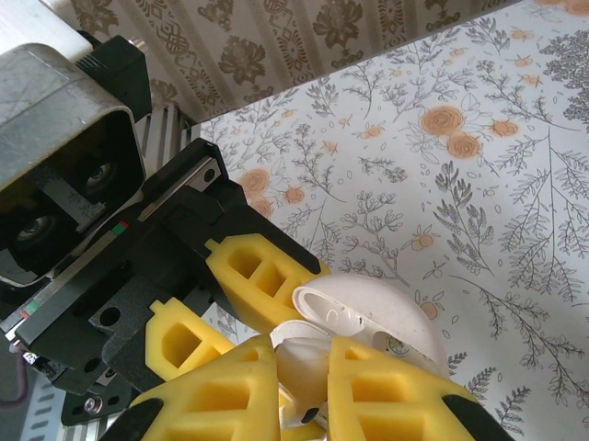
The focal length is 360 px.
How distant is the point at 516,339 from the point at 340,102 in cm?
29.9

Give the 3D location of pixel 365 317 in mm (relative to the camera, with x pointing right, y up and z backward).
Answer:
(18, -26, -94)

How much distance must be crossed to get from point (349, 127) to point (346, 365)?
344 millimetres

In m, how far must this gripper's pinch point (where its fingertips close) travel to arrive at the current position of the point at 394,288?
0.032

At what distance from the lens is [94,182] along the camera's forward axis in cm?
9.0

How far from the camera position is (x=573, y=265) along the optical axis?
244mm

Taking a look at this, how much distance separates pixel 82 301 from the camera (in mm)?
111

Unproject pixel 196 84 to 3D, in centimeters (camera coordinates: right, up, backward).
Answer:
(-14.8, 20.0, -52.4)

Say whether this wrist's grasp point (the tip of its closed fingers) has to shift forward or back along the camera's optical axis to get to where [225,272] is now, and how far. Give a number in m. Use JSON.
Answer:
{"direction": "forward", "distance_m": 0.025}

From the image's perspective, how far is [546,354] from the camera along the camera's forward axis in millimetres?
221

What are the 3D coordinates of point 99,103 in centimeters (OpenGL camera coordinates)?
(-3.9, 2.3, -7.0)

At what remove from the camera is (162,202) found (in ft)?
0.441

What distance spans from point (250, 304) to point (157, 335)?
1.17 inches

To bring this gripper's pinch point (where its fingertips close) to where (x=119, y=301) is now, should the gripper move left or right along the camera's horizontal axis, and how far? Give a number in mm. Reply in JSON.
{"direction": "left", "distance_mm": 57}

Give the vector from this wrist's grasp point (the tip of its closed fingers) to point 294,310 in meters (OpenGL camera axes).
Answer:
(-0.002, 0.006, -0.026)

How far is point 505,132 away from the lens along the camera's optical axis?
1.052 feet

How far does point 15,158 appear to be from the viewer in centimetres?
6.4

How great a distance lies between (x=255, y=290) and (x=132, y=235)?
0.046m

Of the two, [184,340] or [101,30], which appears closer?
[184,340]

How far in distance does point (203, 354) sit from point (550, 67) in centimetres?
40.9

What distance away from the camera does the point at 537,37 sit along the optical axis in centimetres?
37.3

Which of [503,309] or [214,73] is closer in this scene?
[503,309]

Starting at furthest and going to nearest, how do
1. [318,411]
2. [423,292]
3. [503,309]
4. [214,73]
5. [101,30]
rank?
[214,73], [101,30], [423,292], [503,309], [318,411]

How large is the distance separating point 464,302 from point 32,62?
26.6 centimetres

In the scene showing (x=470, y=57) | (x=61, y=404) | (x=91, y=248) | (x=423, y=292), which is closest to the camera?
(x=91, y=248)

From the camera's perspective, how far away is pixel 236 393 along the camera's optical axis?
0.234 ft

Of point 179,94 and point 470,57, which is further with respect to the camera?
point 179,94
